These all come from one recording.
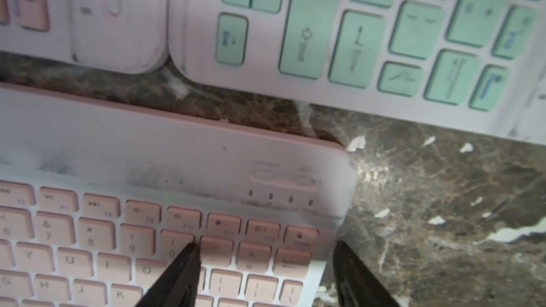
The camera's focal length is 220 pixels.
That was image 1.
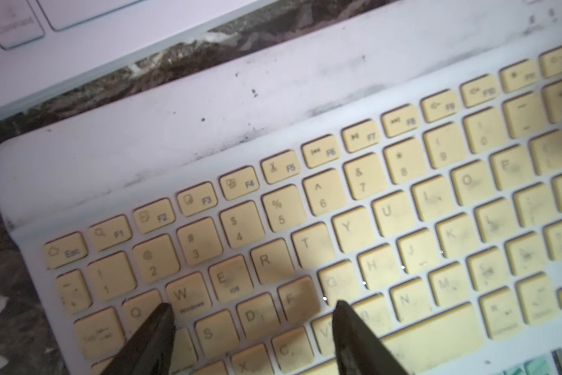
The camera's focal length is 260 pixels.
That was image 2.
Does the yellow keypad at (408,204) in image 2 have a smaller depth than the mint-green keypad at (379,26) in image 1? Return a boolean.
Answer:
False
